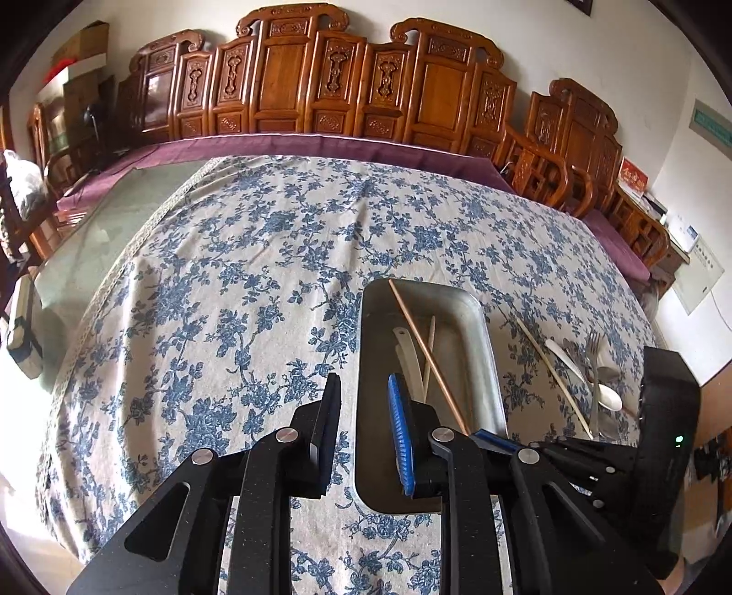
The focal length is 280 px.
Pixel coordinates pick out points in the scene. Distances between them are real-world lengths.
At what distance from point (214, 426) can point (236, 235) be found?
274 millimetres

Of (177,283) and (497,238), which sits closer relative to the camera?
(177,283)

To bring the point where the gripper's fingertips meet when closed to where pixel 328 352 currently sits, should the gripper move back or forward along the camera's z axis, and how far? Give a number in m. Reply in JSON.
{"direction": "forward", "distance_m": 0.147}

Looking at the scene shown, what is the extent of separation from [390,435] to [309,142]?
1078 mm

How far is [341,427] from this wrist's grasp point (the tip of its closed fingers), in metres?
0.12

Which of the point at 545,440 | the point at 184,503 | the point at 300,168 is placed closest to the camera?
the point at 184,503

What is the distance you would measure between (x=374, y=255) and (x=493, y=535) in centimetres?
36.1

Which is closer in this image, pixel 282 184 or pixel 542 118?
pixel 282 184

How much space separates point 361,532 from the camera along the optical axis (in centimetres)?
17.5

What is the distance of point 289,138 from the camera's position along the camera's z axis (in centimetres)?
96.1

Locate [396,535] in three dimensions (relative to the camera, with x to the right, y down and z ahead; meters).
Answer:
(0.025, 0.183, 0.176)

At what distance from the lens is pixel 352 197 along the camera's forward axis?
47.4cm

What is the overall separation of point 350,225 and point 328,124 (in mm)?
949

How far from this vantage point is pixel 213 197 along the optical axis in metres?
0.44

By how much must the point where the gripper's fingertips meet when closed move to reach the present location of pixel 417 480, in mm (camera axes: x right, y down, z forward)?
(15, 12, -63)

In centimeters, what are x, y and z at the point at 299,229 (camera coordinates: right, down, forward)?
(-9.7, -12.2, 39.7)

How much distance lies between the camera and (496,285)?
0.38m

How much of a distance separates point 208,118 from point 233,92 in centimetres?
17.9

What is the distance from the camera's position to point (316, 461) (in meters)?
0.07

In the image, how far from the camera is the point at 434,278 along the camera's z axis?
1.204 ft

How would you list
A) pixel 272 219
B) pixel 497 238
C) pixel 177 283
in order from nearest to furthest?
pixel 177 283
pixel 272 219
pixel 497 238

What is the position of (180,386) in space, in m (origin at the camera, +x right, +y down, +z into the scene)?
(-0.182, 0.074, 0.227)

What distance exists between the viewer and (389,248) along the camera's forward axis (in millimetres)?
394

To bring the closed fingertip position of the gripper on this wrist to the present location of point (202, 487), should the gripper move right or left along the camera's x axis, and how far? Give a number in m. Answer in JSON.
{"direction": "left", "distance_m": 0.042}

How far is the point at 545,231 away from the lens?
53.5 centimetres

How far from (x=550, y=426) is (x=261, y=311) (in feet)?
1.17

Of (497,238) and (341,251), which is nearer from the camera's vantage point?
(341,251)
